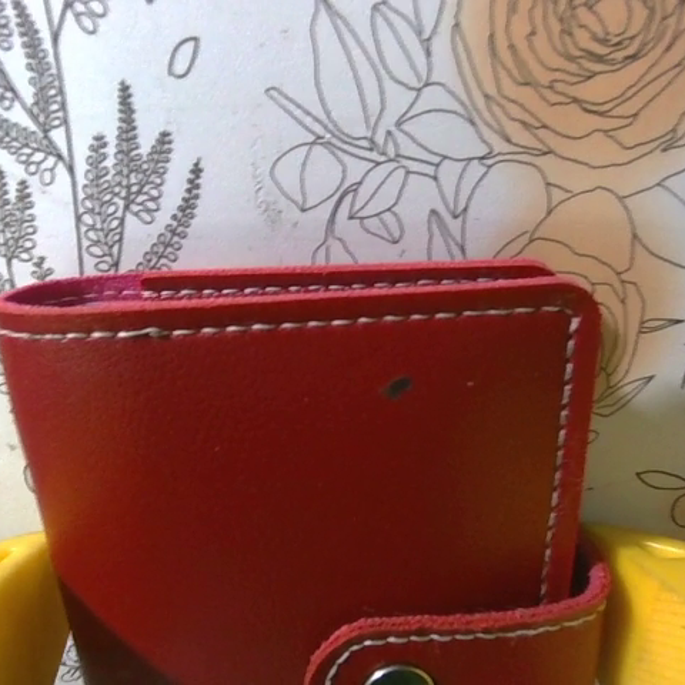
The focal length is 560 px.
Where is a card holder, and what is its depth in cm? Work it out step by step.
Pixel: (298, 485)
Edge pixels: (36, 488), (583, 471)
Size in the image = sqrt((583 - 36)^2 + (488 - 471)^2) = 547 px
Actual size ≈ 6.7 cm
Distance = focal length * actual size / size in the image = 560 * 6.7 / 547 = 6.9 cm
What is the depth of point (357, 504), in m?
0.07
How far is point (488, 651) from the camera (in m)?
0.07
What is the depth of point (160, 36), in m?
0.07
